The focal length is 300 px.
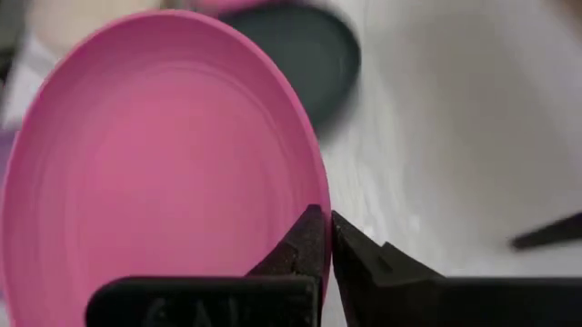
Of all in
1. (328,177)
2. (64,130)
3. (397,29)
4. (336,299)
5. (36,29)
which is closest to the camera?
(64,130)

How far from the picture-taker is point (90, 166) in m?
0.173

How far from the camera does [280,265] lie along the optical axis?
6.3cm

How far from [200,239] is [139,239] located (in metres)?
0.039

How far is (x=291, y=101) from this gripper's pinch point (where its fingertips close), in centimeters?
4.5

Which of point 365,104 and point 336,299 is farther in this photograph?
point 365,104

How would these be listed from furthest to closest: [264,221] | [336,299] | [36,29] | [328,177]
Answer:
[36,29], [328,177], [336,299], [264,221]

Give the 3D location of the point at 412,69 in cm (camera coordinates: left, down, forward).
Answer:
(-11.9, -9.5, 29.1)

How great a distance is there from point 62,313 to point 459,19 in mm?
418

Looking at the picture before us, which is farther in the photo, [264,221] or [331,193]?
[331,193]

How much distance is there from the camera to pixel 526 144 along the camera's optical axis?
0.778ft

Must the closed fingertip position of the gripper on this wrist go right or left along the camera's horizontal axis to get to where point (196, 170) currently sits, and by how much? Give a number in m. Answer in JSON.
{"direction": "left", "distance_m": 0.059}

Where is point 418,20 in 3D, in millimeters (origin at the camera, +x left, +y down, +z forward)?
(-139, -160, 323)

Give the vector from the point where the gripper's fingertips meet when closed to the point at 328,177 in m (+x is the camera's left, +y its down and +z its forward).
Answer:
(-0.021, -0.008, 0.147)

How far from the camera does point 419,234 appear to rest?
0.223 m

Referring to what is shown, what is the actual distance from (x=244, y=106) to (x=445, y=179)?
0.179 m

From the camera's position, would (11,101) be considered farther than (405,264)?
Yes

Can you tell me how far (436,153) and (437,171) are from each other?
1.7 centimetres

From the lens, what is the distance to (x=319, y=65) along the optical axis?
0.309m

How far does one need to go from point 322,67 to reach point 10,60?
43.1cm

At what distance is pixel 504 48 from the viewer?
0.927 ft

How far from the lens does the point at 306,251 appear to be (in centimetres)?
7.0

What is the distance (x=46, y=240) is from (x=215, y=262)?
112 millimetres

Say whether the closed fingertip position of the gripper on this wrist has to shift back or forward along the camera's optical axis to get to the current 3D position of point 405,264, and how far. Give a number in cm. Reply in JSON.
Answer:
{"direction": "back", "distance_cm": 4.6}

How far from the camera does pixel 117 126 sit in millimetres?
167

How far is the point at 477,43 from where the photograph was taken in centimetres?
29.1

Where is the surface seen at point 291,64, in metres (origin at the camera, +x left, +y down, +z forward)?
(0.001, -0.109, 0.316)
